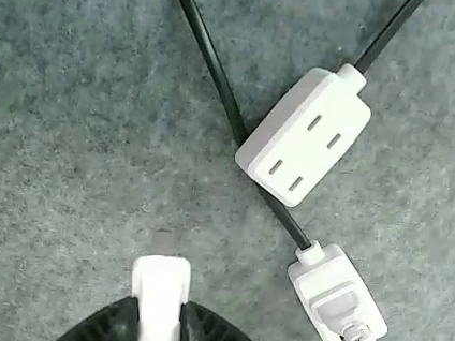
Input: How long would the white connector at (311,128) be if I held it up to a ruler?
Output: Maybe 2.3 in.
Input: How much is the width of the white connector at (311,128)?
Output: About 1.3 in, judging by the image.
